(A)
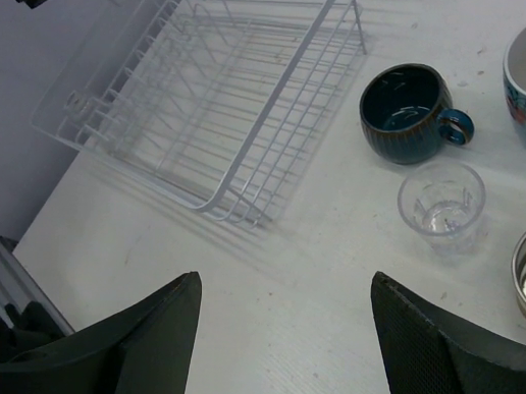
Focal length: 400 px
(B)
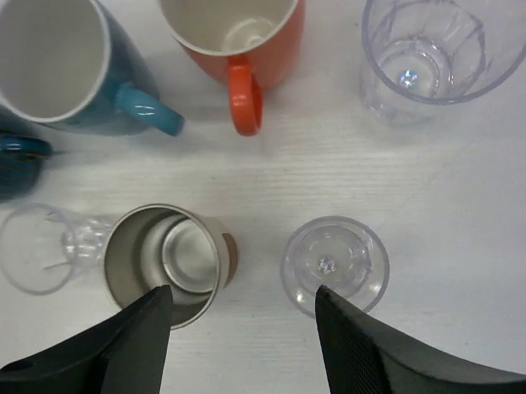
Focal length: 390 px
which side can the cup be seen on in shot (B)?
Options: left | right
left
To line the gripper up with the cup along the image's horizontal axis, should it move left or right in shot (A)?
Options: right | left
right
